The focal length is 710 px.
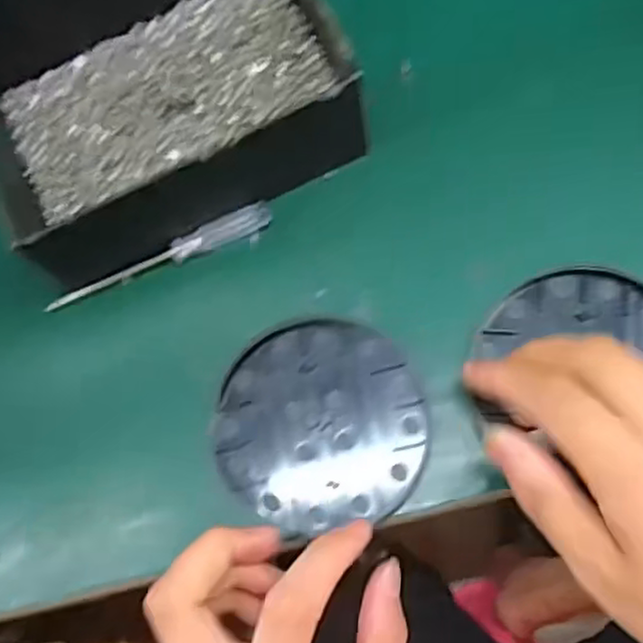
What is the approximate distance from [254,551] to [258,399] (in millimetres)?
83

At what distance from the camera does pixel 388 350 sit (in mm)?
328

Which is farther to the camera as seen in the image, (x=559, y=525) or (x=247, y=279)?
(x=247, y=279)

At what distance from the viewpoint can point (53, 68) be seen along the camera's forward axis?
1.263ft

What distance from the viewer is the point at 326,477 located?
1.033ft

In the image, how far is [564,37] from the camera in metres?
0.371

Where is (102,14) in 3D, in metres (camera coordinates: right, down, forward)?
(-0.104, -0.143, 0.379)

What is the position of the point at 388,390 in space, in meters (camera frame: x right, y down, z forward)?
(0.032, 0.034, 0.323)

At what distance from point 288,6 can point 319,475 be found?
0.736ft

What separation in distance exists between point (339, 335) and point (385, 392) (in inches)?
1.38

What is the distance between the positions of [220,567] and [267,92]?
0.227 metres

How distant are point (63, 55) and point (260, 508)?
0.804 feet

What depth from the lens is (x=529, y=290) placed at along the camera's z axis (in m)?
0.326

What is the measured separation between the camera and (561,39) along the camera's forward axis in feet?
1.217

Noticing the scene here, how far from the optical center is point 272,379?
0.331m

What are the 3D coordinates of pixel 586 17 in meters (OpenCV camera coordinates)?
(0.132, -0.143, 0.374)

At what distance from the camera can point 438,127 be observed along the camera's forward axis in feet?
1.183

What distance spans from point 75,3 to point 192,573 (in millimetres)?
277

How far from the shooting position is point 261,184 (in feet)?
1.163
